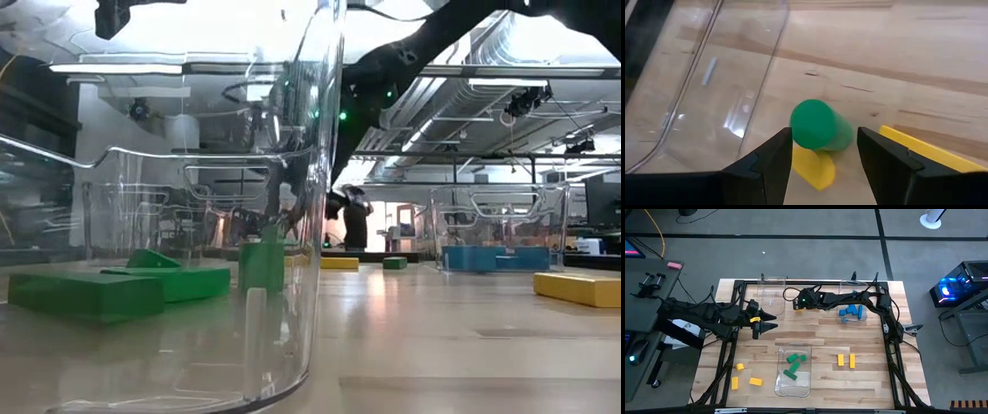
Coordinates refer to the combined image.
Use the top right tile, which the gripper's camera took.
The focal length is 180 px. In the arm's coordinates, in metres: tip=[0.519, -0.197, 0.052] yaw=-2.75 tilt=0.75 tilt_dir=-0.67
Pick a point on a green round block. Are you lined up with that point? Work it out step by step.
Green round block: at (820, 125)
Going straight down, the gripper lands at: (827, 133)
Gap right in the picture ≈ -0.003 m
Gap up in the picture ≈ 0.005 m
Picture right, in the arm's axes = (cos(yaw), sin(yaw)) = (cos(-2.75), sin(-2.75)) = (-0.924, -0.382)
Picture up, in the arm's axes = (-sin(yaw), cos(yaw)) = (0.382, -0.924)
Move = gap right × picture right + gap up × picture up = -0.003 × (-0.924, -0.382) + 0.005 × (0.382, -0.924) = (0.005, -0.003) m
Target = tip + move = (0.519, -0.197) + (0.005, -0.003) = (0.524, -0.200) m
Length of the move = √(0.005² + (-0.003)²) = 0.006 m
Lined up (within 0.02 m)? 0.006 < 0.02, so yes
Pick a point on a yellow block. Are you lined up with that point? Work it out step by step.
Yellow block: at (812, 167)
Going straight down, the gripper lands at: (827, 133)
Gap right in the picture ≈ -0.030 m
Gap up in the picture ≈ -0.022 m
Picture right, in the arm's axes = (cos(yaw), sin(yaw)) = (cos(-2.75), sin(-2.75)) = (-0.924, -0.382)
Picture up, in the arm's axes = (-sin(yaw), cos(yaw)) = (0.382, -0.924)
Move = gap right × picture right + gap up × picture up = -0.030 × (-0.924, -0.382) + (-0.022) × (0.382, -0.924) = (0.019, 0.032) m
Target = tip + move = (0.519, -0.197) + (0.019, 0.032) = (0.538, -0.165) m
Length of the move = √(0.019² + 0.032²) = 0.037 m
Lined up (within 0.02 m)? 0.037 ≥ 0.02, so no
